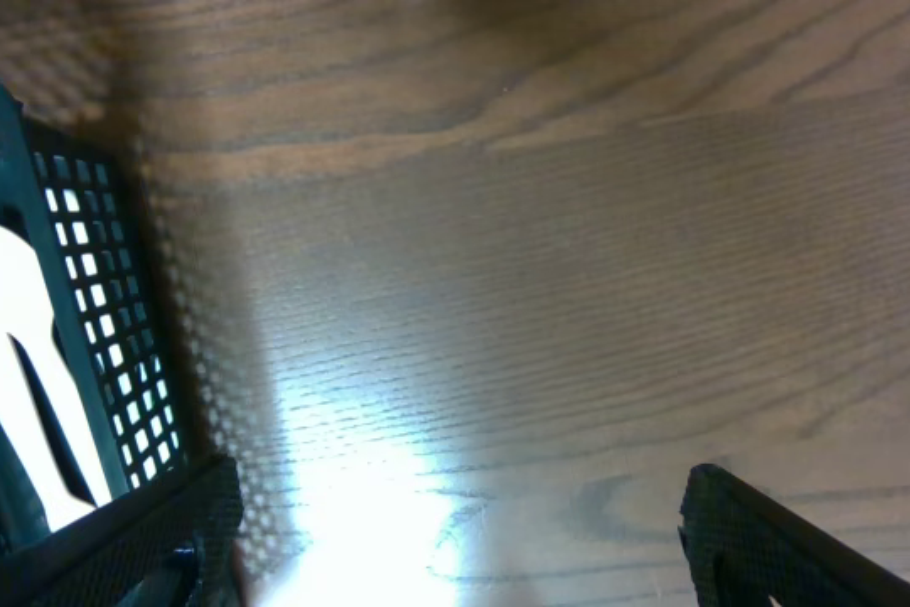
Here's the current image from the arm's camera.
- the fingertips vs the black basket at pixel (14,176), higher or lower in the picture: lower
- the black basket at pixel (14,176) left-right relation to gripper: left
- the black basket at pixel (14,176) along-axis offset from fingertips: 102 millimetres
